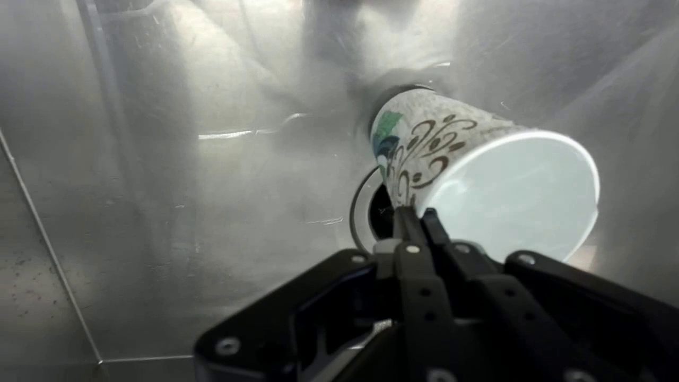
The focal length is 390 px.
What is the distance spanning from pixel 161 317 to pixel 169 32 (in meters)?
0.23

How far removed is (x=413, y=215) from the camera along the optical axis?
15.8 cm

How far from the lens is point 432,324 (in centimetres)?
8.6

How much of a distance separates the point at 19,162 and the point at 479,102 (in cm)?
30.2

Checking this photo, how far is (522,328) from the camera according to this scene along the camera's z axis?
85mm

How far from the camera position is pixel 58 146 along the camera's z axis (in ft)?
0.82

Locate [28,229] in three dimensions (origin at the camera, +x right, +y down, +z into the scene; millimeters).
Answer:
(-215, 26, 268)

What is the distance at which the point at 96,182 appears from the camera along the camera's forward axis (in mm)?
264

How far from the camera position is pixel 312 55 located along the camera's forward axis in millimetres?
236

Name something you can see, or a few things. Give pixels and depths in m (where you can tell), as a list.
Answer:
- cup [440, 142]: 0.169 m
- water [522, 191]

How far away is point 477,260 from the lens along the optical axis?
122mm

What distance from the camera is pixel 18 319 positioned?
281mm

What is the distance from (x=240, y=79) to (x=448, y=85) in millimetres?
131

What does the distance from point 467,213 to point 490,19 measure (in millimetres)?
119

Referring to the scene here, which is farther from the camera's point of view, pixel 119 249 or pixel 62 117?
pixel 119 249

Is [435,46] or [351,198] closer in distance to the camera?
[435,46]

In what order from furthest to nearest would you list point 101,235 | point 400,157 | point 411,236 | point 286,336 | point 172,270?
point 172,270
point 101,235
point 400,157
point 411,236
point 286,336

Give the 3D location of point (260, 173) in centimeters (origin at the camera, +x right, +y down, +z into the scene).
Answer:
(-5.7, -1.3, 27.1)
